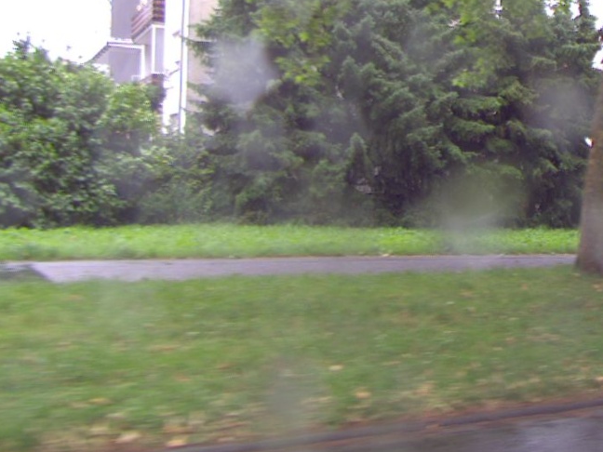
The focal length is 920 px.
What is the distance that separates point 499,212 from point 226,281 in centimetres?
1904

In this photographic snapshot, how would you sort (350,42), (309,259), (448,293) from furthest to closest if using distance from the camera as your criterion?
1. (350,42)
2. (309,259)
3. (448,293)

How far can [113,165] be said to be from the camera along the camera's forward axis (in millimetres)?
24326

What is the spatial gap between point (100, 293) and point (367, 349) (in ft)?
10.8

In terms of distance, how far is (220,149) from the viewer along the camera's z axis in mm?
26744

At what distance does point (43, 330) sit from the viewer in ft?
25.6

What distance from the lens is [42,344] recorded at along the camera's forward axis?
7275 millimetres

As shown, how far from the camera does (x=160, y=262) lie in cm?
1306

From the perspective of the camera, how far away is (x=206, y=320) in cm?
821

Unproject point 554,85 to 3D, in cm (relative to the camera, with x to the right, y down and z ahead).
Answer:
(818, -439, 2880)

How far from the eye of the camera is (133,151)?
86.8 ft

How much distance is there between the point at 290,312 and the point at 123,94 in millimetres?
18346

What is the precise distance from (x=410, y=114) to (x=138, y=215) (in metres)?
8.06

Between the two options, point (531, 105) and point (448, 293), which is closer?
point (448, 293)

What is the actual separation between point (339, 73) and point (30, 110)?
328 inches

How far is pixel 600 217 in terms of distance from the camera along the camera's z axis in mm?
11611

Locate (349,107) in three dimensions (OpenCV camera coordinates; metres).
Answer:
(1.49, -3.48, 27.89)

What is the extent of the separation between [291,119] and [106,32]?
1683cm

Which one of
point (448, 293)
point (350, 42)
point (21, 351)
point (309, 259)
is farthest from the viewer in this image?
point (350, 42)

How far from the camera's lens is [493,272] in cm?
1186

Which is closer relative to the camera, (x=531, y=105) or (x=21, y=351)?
(x=21, y=351)

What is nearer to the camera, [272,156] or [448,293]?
[448,293]

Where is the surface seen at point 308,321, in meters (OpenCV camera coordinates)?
(0.08, 0.83, 8.41)
